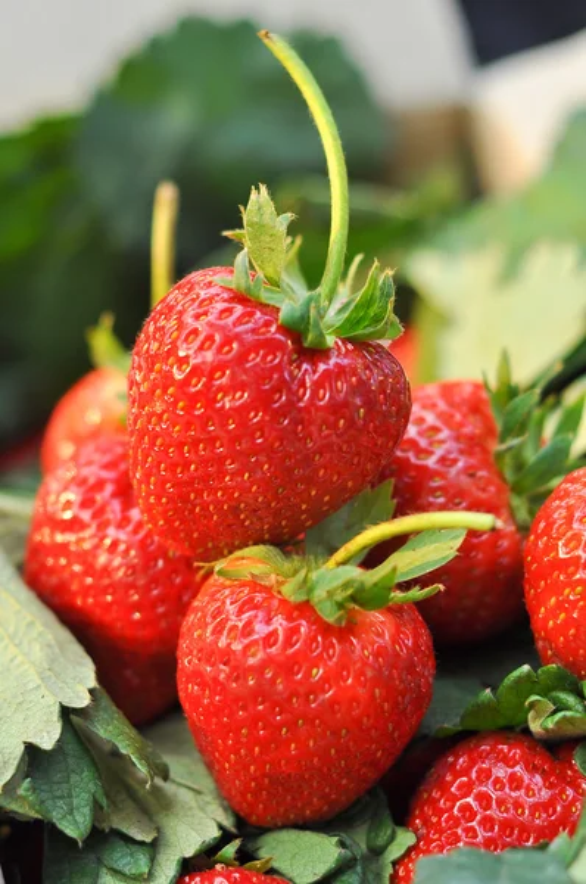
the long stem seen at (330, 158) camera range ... 23.1 cm.
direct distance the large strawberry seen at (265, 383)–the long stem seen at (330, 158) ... 3.2 cm.
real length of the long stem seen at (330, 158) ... 3.6 cm.
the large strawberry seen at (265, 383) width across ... 3.7 cm.
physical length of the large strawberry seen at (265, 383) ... 6.7 cm.
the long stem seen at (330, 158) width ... 0.2 cm.
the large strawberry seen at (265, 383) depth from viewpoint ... 22.7 cm.
